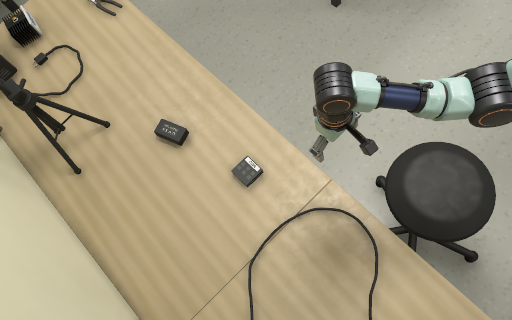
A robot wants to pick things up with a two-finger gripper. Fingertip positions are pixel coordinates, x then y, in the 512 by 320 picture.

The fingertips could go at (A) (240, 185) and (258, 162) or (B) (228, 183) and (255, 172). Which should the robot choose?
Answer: A

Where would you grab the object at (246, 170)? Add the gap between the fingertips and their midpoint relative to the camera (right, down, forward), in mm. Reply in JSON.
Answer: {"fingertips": [[237, 182], [258, 162]], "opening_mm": 90, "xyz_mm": [-25, 38, 1382]}

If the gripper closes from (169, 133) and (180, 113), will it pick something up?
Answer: No

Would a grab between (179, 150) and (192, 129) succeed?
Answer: No

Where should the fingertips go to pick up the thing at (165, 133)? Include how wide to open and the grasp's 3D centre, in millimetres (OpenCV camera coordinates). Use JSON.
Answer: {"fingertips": [[167, 143], [178, 124]], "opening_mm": 75, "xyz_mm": [-272, -85, 1473]}

